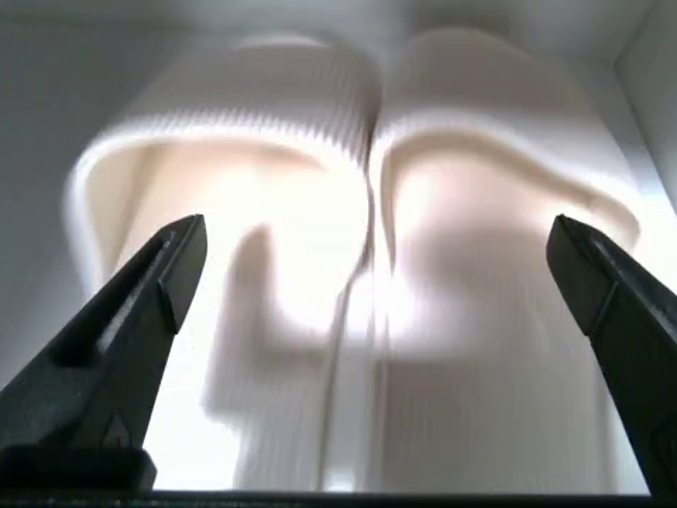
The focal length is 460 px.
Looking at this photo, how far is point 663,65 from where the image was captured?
0.218 meters

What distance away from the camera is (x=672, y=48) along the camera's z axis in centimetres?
21.2

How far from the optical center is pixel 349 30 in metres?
0.246

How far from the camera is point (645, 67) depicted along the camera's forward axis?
0.232 meters

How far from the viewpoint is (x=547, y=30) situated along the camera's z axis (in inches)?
9.42

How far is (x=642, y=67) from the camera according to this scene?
0.764 feet

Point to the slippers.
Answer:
(380, 168)
